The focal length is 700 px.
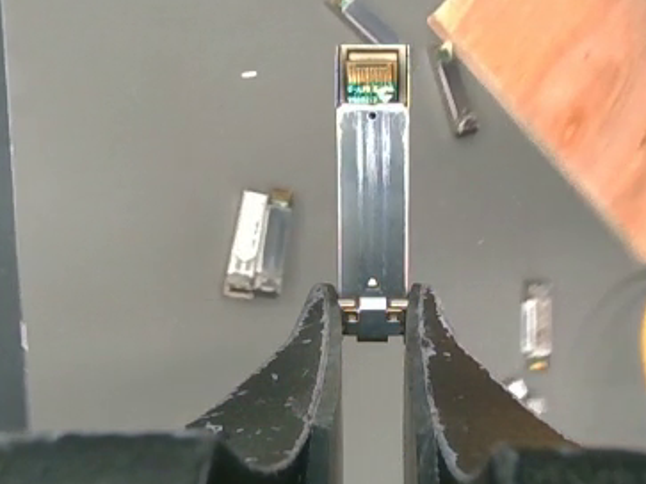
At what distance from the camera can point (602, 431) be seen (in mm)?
443

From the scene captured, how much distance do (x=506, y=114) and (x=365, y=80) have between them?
33.1 cm

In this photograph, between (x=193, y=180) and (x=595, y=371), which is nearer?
(x=193, y=180)

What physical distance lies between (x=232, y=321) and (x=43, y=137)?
130mm

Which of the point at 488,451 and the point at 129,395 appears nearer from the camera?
the point at 488,451

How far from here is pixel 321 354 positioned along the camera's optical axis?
10.4 centimetres

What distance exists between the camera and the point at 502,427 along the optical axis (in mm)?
77

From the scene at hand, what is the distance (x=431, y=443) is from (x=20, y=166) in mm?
323

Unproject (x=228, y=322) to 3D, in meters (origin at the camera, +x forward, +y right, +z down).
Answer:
(0.375, -0.048, 0.042)

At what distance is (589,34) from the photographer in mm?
441

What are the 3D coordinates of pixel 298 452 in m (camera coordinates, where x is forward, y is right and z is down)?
(0.067, -0.002, 0.020)

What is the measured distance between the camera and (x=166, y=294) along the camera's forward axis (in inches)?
14.45

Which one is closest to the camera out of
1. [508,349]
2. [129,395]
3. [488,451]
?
[488,451]

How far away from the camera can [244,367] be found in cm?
37.7

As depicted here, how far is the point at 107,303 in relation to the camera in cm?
35.9

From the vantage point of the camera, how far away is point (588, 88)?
43.9 centimetres

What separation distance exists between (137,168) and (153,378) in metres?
0.106

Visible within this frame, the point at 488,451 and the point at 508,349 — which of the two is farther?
the point at 508,349

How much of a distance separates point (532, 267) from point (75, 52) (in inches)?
11.38

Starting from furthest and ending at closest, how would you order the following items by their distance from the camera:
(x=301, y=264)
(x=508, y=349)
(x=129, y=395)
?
(x=508, y=349)
(x=301, y=264)
(x=129, y=395)

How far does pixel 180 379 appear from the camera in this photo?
36.7 centimetres

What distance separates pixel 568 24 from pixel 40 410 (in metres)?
0.378

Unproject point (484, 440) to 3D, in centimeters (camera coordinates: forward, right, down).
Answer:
(7.3, 1.7, 2.1)
